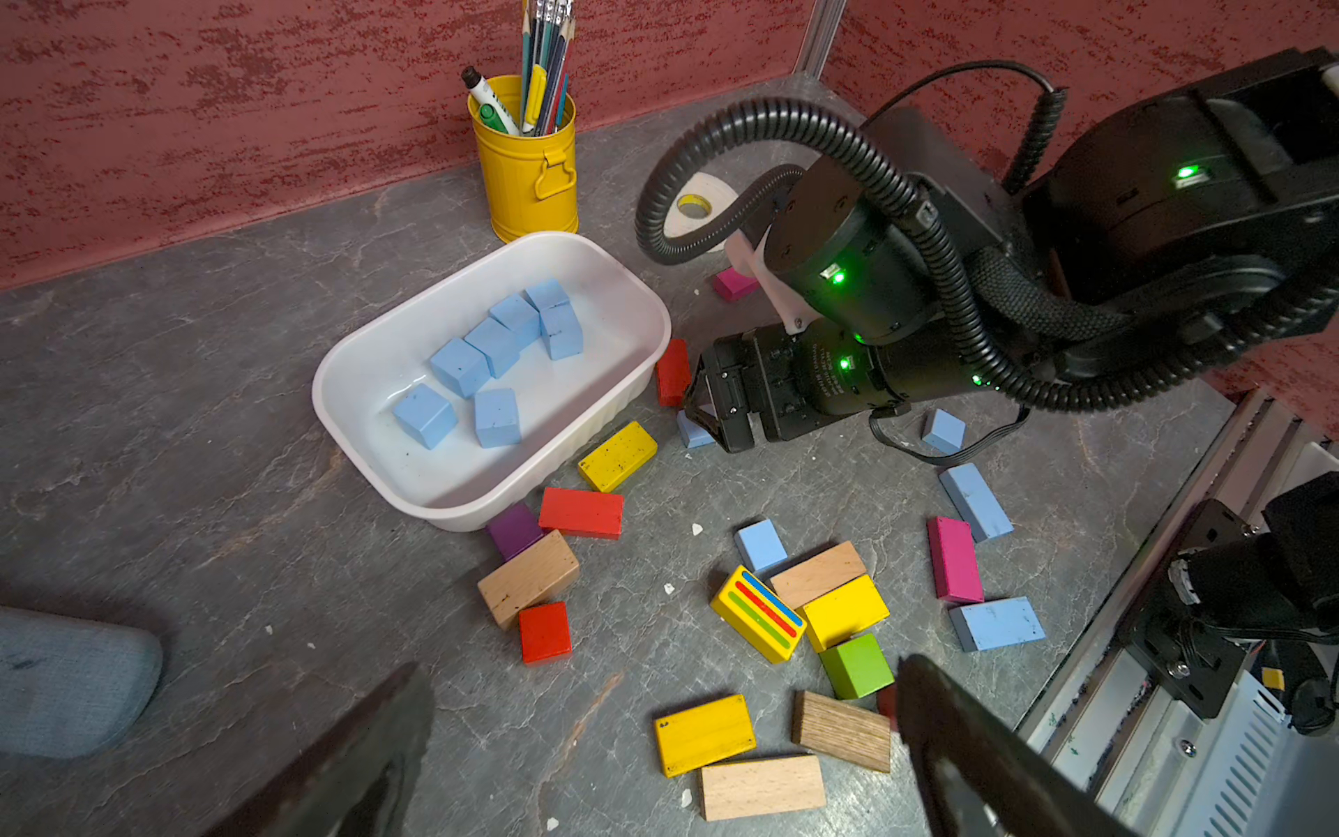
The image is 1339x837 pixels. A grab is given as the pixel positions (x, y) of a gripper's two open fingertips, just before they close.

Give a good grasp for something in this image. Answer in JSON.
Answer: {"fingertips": [[467, 433], [533, 420]]}

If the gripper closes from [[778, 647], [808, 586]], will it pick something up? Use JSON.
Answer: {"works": false, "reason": "finger_hits_object"}

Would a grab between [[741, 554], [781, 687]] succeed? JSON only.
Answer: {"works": true}

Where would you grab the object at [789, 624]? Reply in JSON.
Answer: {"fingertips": [[709, 571], [803, 656]]}

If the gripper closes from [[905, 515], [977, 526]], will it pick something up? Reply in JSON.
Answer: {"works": false, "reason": "off_balance"}

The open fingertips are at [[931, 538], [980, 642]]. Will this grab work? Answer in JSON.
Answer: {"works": false, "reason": "too_narrow"}

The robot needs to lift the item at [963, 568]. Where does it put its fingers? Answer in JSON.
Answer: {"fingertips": [[927, 601], [983, 576]]}

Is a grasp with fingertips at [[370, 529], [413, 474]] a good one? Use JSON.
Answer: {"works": true}

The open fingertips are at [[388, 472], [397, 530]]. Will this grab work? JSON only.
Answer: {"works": false, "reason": "finger_hits_object"}

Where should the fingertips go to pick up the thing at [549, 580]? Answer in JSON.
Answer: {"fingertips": [[540, 365], [589, 328]]}

